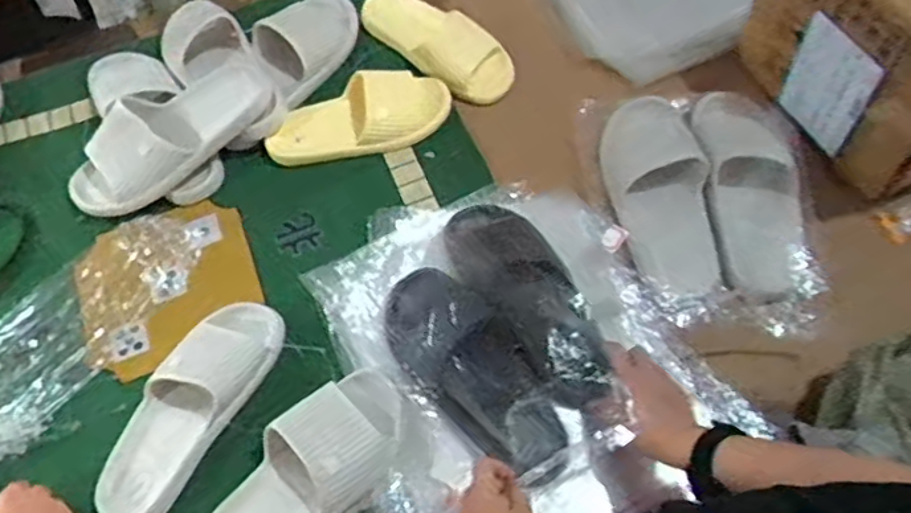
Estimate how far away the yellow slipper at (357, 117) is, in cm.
98.8
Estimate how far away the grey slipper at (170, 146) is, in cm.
95.3
